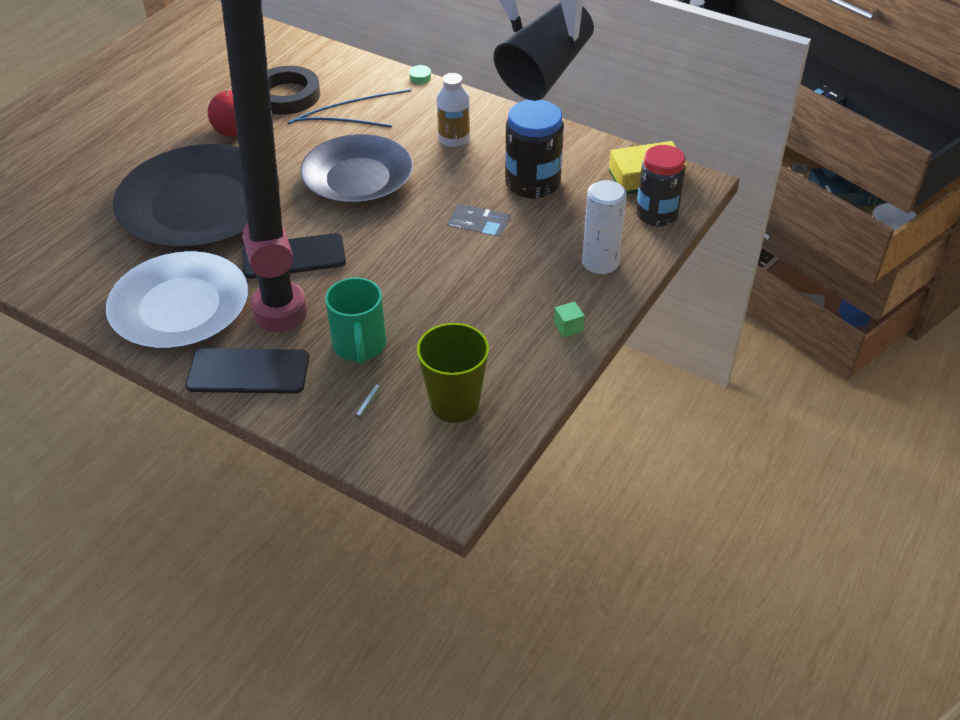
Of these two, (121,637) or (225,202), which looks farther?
(121,637)

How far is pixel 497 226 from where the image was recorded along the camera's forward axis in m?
1.640

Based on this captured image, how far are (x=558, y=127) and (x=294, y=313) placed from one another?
484mm

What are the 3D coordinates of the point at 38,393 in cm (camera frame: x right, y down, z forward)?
(-93.8, 7.1, 230.8)

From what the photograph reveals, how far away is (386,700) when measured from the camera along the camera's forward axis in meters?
1.825

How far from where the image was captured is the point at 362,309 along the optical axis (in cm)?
147.8

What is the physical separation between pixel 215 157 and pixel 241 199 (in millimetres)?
112

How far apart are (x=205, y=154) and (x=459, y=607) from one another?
0.896 meters

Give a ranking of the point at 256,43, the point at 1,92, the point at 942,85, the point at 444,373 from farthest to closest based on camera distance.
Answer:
1. the point at 1,92
2. the point at 942,85
3. the point at 444,373
4. the point at 256,43

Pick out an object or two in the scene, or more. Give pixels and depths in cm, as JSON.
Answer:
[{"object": "plate", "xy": [356, 167], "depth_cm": 173.9}]

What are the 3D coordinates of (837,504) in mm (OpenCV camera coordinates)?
(689, 279, 2094)

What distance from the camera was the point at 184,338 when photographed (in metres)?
1.464

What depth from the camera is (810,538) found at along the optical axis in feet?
6.697

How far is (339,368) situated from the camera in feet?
4.730

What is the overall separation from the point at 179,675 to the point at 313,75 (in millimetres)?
1059

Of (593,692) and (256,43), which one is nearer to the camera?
(256,43)

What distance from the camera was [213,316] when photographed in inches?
59.19

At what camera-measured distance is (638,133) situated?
6.577ft
